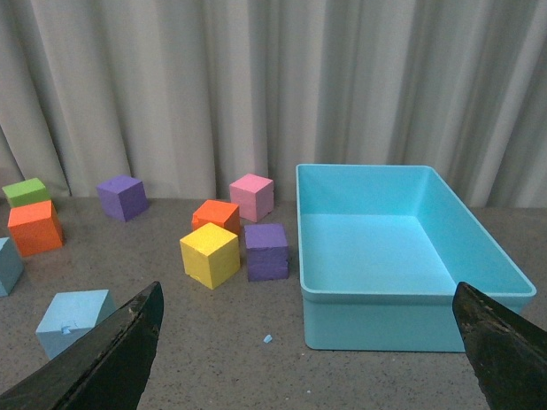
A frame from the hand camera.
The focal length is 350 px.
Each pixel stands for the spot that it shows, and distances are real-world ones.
The spot at pixel (361, 58) and the spot at pixel (456, 168) are 301mm apart.
Out of the spot at pixel (65, 271) and the spot at pixel (361, 58), closest to the camera is the spot at pixel (65, 271).
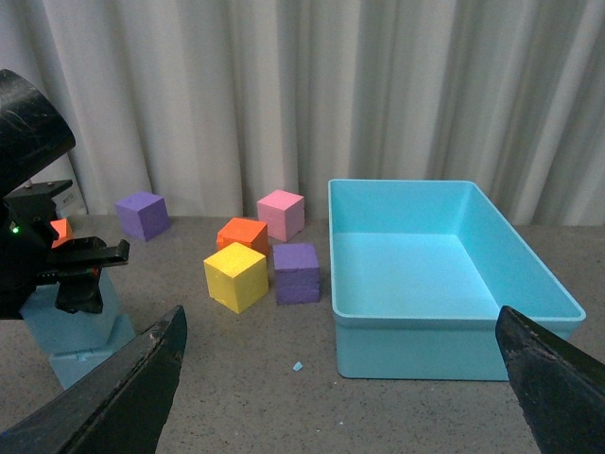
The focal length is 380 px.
The spot at pixel (183, 259) and the spot at pixel (299, 141) are 296mm apart.
Out of the spot at pixel (149, 74) and the spot at pixel (103, 422), closest to the camera is the spot at pixel (103, 422).
